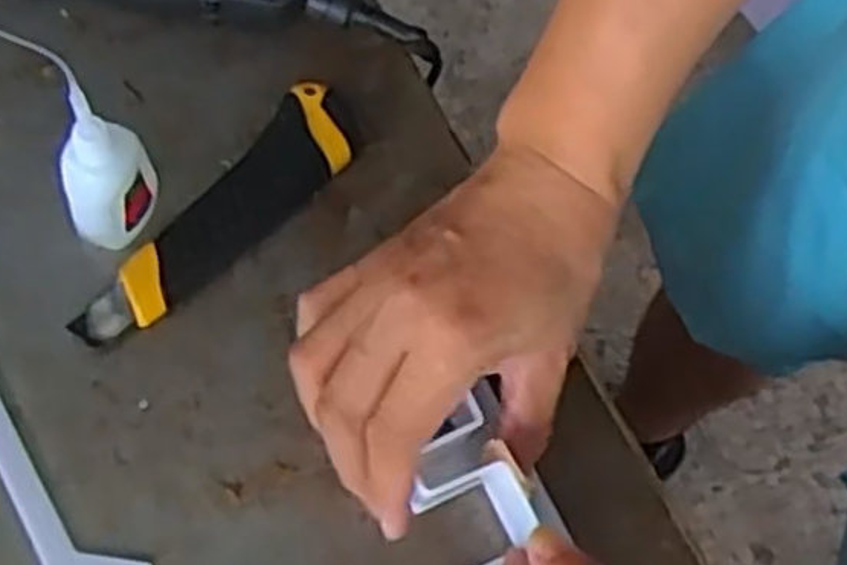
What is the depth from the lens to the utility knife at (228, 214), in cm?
49.2
